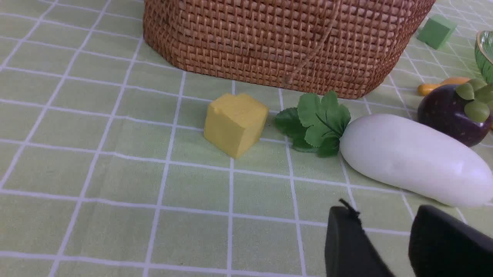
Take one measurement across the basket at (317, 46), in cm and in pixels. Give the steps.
Physical size ≈ 23.6 cm
Edge pixels: (154, 49), (403, 49)
Size in the image = 403 - 154 = 249 px
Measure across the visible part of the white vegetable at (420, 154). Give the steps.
Physical size ≈ 5.2 cm
Edge pixels: (409, 190), (430, 127)
Size in the image = √((430 - 409)² + (190 - 127)²) = 66 px
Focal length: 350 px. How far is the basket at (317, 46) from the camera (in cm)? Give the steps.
Depth = focal length × physical size / size in the image = 350 × 23.6 / 249 = 33.2 cm
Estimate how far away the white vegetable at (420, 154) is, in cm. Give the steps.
Depth = focal length × physical size / size in the image = 350 × 5.2 / 66 = 27.6 cm
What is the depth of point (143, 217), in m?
0.20
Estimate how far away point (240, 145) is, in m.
0.25
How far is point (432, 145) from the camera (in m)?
0.26
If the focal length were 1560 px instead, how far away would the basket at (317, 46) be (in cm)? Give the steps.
Depth = focal length × physical size / size in the image = 1560 × 23.6 / 249 = 147.9 cm
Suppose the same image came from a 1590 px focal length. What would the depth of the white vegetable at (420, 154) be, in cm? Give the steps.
Depth = focal length × physical size / size in the image = 1590 × 5.2 / 66 = 125.3 cm
